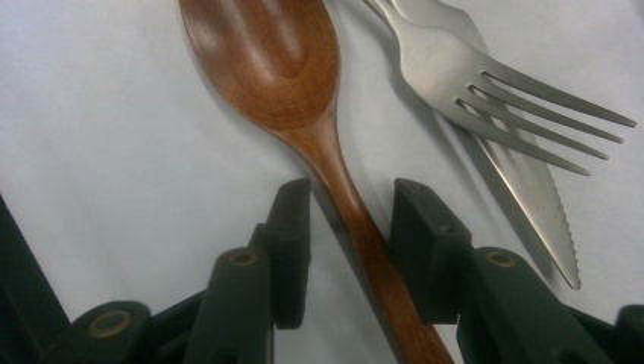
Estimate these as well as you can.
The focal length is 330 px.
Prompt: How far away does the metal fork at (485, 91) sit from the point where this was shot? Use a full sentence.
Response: The camera is separated from the metal fork at (485, 91) by 10.4 cm.

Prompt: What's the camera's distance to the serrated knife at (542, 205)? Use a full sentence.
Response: Relative to the camera, the serrated knife at (542, 205) sits at a depth of 11.1 cm.

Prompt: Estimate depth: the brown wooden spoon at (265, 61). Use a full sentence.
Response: The z-distance from the camera to the brown wooden spoon at (265, 61) is 9.6 cm.

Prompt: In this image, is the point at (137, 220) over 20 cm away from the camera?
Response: nope

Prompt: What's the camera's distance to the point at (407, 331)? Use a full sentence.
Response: In this image, the depth of the point at (407, 331) is roughly 9.1 cm.

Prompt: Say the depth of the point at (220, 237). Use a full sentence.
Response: Seen from the camera, the point at (220, 237) lies at a depth of 11.1 cm.

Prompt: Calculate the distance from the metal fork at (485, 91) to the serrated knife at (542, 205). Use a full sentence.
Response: The metal fork at (485, 91) and the serrated knife at (542, 205) sit about 4.4 cm from each other.

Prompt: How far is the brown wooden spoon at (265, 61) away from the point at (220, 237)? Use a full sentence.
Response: Between the brown wooden spoon at (265, 61) and the point at (220, 237), the distance is 5.9 cm.

